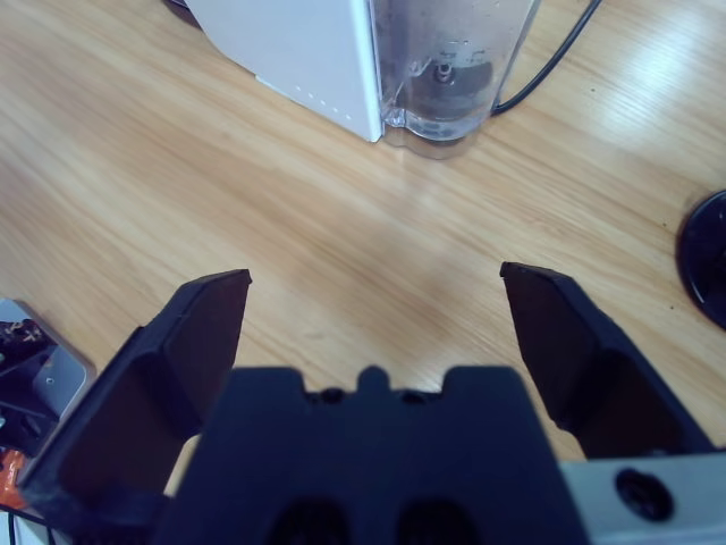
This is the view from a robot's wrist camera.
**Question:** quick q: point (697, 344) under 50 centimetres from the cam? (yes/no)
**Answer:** Yes.

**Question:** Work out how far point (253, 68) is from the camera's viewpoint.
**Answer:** 28.0 centimetres.

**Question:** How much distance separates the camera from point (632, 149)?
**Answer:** 25.3 centimetres.

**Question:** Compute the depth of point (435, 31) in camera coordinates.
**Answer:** 15.7 centimetres.

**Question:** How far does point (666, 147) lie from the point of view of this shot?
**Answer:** 25.1 centimetres.

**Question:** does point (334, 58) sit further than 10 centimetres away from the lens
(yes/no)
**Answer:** Yes.

